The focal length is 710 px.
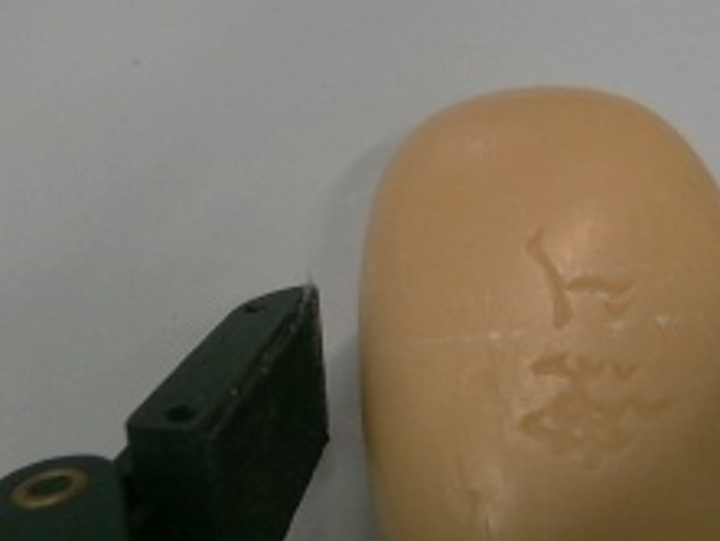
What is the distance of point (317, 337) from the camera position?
0.307ft

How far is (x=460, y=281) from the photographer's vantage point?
9.5 centimetres

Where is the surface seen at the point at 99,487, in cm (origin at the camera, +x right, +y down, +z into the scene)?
(-2.3, 1.9, 6.7)

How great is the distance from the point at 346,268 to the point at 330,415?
3.1 centimetres

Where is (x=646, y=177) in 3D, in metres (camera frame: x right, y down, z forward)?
(0.041, -0.013, 0.097)

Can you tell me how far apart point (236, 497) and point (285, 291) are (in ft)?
0.096

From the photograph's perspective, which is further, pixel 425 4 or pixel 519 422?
pixel 425 4

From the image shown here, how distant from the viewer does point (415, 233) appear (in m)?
0.102

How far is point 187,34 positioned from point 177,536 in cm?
10.7

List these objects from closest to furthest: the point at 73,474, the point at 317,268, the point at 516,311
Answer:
the point at 73,474
the point at 516,311
the point at 317,268

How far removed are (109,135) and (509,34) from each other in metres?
0.078

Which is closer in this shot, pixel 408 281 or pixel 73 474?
pixel 73 474

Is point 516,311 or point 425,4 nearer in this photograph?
point 516,311

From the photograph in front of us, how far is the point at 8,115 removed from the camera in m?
0.144

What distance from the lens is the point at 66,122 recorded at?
14.2 centimetres

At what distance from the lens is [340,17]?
14.4 cm

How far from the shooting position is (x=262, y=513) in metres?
0.077

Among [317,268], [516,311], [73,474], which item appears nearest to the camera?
[73,474]

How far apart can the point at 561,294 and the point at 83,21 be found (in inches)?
4.44

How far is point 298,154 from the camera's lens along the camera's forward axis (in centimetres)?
13.3

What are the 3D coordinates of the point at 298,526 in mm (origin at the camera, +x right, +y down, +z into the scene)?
(-9, 39, 109)

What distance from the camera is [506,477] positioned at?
0.084 m
